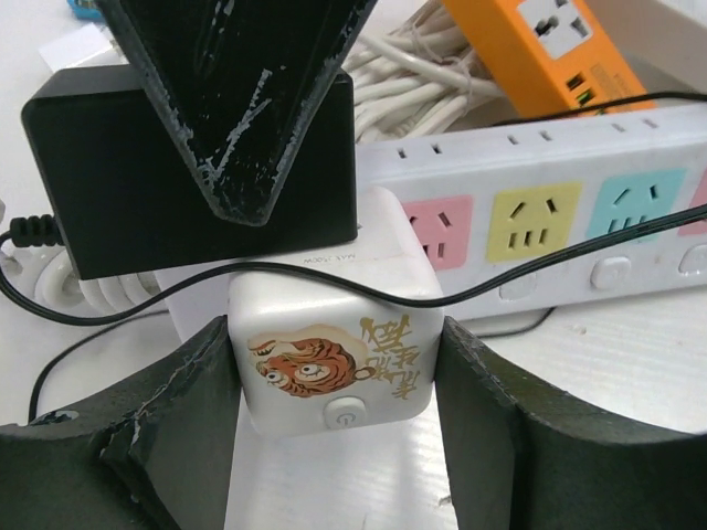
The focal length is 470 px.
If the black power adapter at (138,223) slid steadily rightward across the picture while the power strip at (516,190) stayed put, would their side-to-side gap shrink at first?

Yes

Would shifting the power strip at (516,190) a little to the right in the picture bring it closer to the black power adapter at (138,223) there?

No

